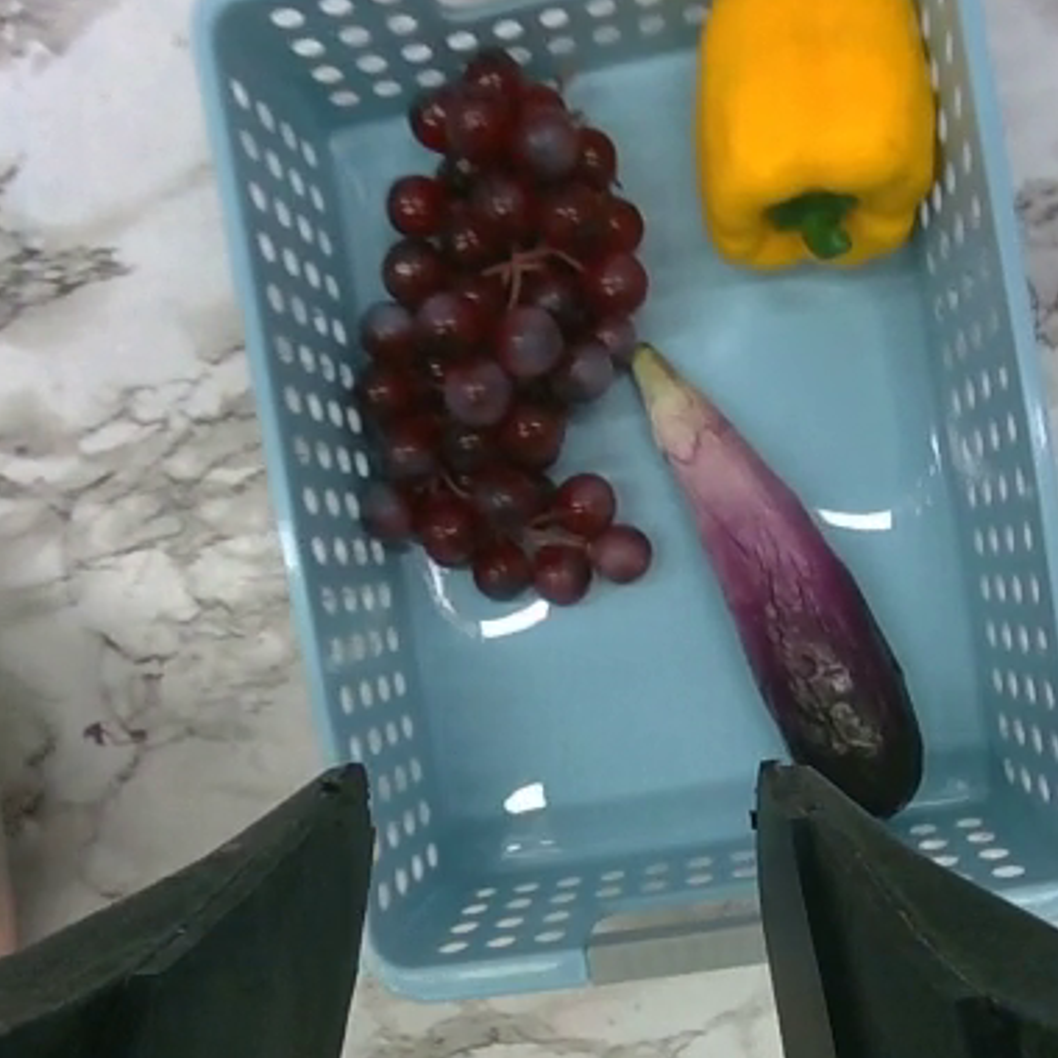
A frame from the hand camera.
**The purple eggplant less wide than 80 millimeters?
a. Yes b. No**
a

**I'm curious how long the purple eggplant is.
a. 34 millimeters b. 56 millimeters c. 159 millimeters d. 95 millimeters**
c

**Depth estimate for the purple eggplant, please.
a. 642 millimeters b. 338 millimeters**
b

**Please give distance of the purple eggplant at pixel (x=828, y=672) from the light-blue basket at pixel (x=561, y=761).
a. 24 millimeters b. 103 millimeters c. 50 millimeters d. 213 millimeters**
b

